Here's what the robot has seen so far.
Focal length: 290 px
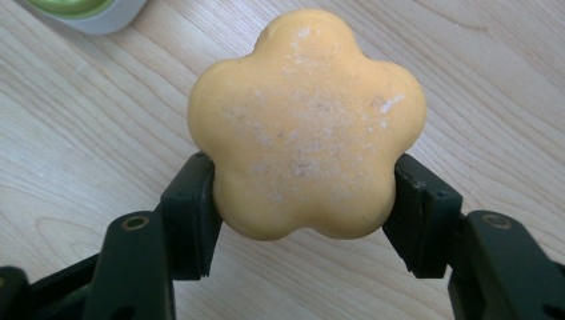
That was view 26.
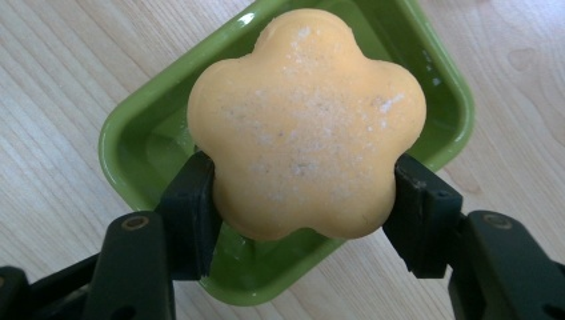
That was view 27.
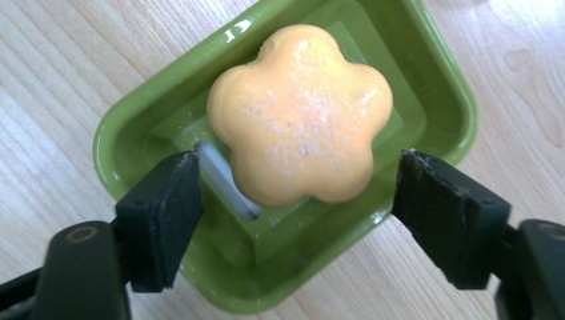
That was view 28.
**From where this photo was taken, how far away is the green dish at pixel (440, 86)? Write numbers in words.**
eleven centimetres

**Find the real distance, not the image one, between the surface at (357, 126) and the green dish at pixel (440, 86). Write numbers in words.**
five centimetres

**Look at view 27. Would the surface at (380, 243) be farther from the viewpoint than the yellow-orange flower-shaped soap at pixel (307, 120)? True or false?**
true

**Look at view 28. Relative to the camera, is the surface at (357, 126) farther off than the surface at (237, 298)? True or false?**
false

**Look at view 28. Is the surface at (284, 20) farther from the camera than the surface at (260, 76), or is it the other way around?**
the surface at (284, 20)

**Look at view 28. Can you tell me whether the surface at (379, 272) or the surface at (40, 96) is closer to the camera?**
the surface at (40, 96)

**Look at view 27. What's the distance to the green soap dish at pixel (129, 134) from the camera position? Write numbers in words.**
ten centimetres

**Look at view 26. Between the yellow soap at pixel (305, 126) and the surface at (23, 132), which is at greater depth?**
the surface at (23, 132)

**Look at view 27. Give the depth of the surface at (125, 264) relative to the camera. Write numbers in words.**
five centimetres

